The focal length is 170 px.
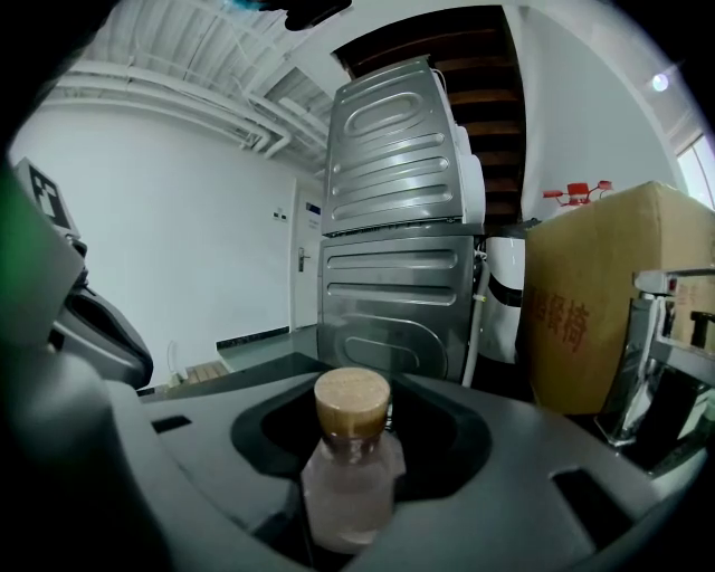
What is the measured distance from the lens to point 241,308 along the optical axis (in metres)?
1.572

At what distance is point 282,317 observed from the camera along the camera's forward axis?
6.546ft

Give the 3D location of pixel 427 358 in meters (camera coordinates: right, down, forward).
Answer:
(0.184, 0.188, 0.426)

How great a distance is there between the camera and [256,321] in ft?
5.605

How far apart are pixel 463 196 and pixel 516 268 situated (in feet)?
2.355

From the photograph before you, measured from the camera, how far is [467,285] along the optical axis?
369mm

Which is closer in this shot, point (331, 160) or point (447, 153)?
point (447, 153)

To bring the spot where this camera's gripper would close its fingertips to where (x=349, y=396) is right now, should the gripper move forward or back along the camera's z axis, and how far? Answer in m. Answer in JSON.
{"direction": "back", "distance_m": 0.032}

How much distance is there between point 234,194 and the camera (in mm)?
1399

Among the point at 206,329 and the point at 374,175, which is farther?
the point at 206,329

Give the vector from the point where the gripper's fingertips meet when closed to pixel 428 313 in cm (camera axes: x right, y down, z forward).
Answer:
(18.5, 1.0, 31.5)

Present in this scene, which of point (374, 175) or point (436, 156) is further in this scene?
point (374, 175)

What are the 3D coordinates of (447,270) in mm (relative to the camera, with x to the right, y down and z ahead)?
(217, -46, 391)

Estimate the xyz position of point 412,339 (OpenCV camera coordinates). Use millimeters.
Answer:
(146, 138, 446)

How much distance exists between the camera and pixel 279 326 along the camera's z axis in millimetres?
1968

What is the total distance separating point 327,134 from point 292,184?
818 mm

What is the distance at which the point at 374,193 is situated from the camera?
47.9 centimetres

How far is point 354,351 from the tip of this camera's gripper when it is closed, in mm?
469

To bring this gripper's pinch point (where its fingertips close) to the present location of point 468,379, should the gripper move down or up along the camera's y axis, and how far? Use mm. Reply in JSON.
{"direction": "down", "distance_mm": 186}

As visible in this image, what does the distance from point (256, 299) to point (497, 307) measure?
2150 millimetres

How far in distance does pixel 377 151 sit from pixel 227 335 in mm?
1948

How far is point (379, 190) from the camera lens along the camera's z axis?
47.1 cm

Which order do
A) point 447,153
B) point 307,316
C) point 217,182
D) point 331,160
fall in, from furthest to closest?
point 307,316 → point 217,182 → point 331,160 → point 447,153

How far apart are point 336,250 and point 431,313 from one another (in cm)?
36.1

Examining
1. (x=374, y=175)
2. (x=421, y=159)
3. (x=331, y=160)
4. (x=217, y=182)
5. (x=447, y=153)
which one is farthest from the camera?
(x=217, y=182)

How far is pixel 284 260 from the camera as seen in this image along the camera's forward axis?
2002 millimetres

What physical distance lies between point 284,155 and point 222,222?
1.261 m
